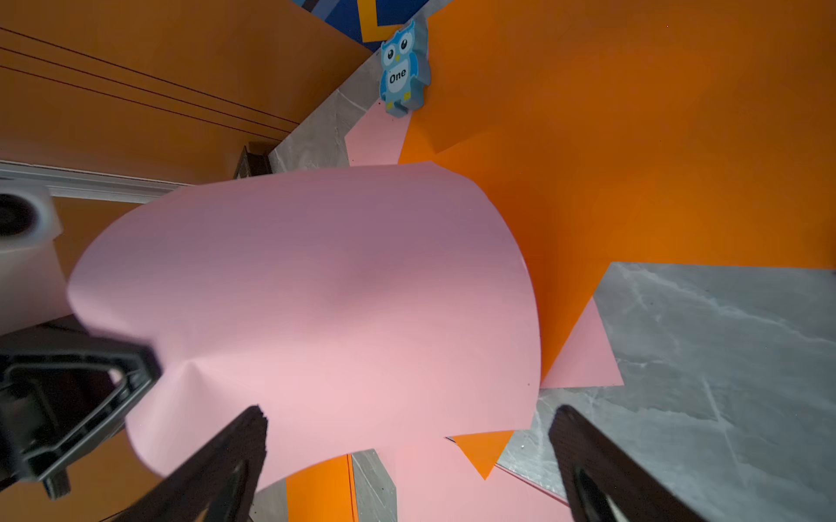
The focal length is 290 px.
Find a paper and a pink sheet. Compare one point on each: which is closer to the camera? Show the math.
Paper: at (442, 490), depth ≈ 27.1 cm
Pink sheet: at (326, 296), depth ≈ 13.9 cm
Compare the depths: 13.9 < 27.1
Closer: pink sheet
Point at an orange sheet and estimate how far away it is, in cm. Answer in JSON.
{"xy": [637, 124], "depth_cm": 17.2}
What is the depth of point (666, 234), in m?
0.163
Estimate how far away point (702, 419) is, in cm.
15.3
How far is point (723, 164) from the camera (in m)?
0.148
